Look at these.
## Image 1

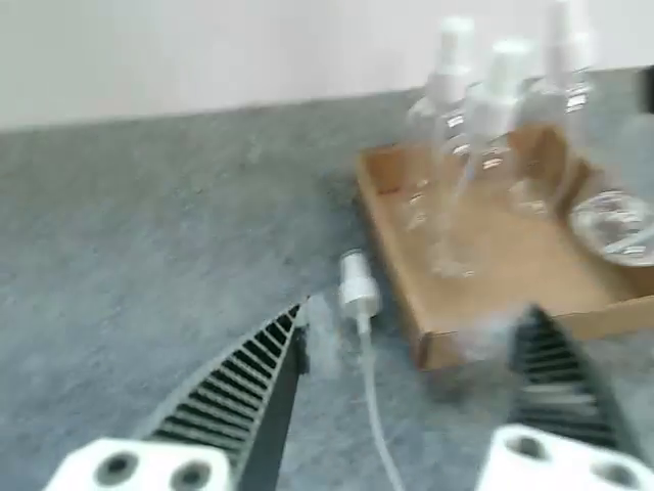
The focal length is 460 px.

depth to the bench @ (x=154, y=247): 327 millimeters
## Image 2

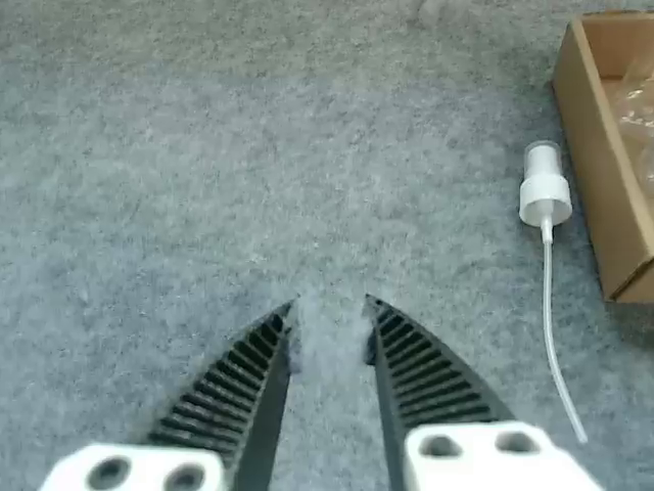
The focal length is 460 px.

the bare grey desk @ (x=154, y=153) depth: 275 millimeters
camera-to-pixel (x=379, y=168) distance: 254 millimeters
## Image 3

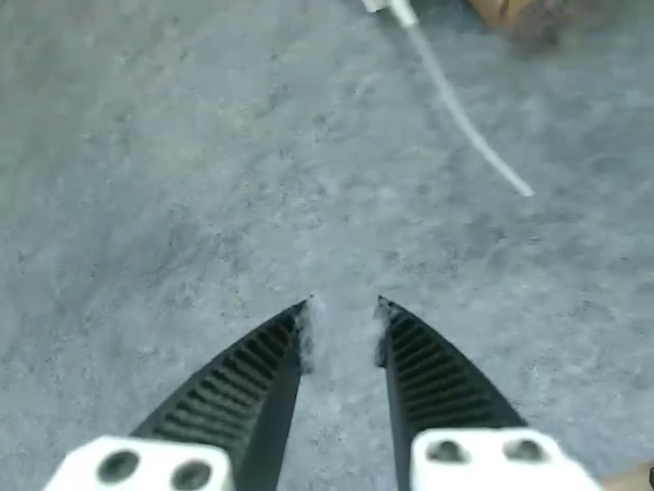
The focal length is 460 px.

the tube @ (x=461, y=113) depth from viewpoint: 206 millimeters
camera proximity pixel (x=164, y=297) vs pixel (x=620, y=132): pixel (x=620, y=132)
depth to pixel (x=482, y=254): 216 millimeters
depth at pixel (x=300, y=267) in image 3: 240 millimeters
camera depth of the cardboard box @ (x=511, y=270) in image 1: 296 millimeters
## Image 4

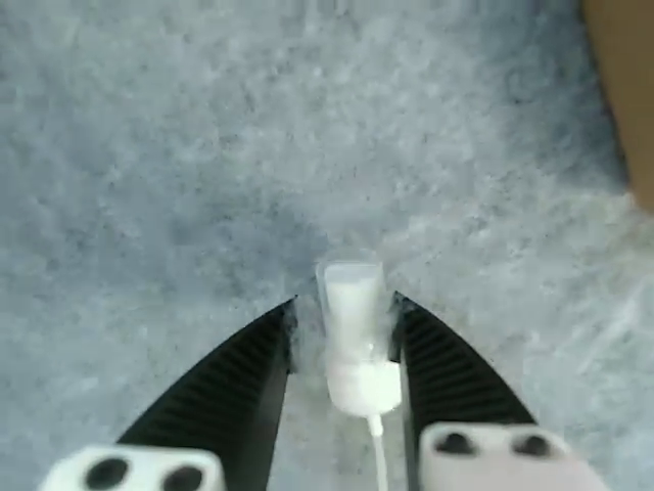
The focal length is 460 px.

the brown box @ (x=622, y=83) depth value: 91 millimeters
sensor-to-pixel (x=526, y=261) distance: 124 millimeters
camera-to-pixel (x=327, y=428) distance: 154 millimeters
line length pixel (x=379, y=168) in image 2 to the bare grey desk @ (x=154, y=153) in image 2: 133 millimeters
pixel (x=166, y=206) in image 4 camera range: 116 millimeters
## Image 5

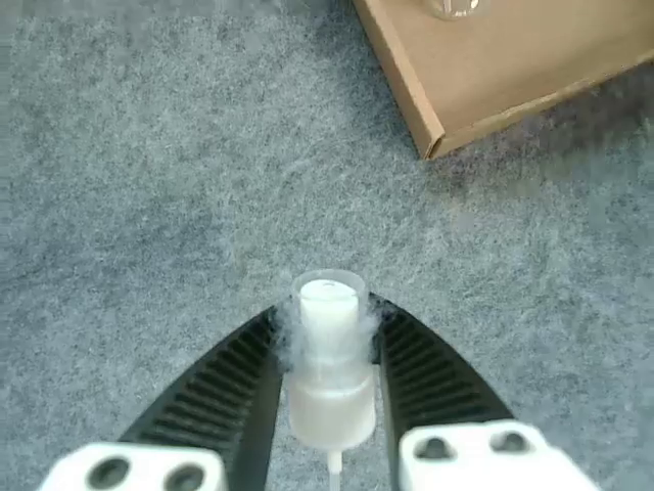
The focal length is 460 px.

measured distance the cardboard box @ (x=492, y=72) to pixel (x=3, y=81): 243 millimeters
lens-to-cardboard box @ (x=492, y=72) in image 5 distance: 209 millimeters
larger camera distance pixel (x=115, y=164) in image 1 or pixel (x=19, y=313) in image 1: pixel (x=115, y=164) in image 1
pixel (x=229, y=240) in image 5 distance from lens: 225 millimeters
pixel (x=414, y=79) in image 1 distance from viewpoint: 441 millimeters
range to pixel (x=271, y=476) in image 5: 224 millimeters
